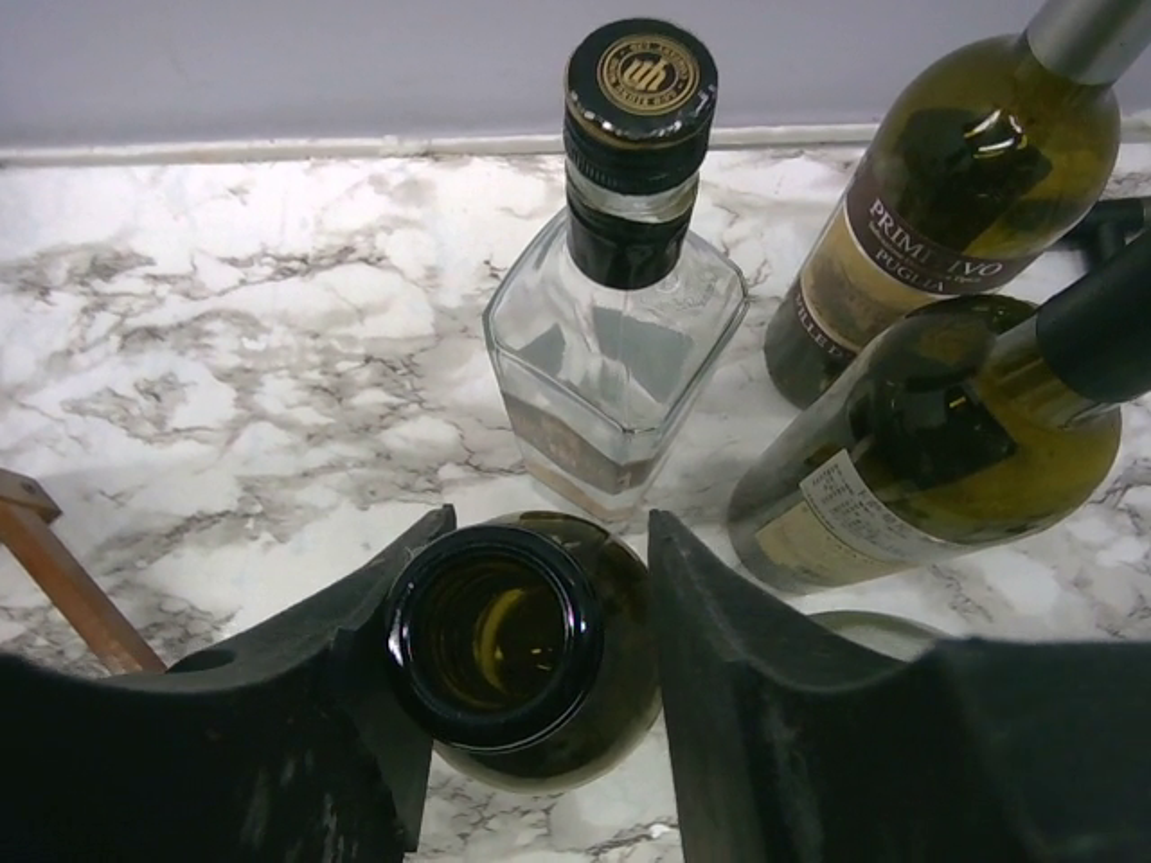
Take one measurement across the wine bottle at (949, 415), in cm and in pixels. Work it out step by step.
Actual size ≈ 6.9 cm
Opposite edges: (916, 312), (992, 544)
Size in the image = √((992 − 916)² + (544 − 312)²) = 244 px
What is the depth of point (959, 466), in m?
0.185
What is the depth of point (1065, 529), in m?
0.384
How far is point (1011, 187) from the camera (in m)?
0.217
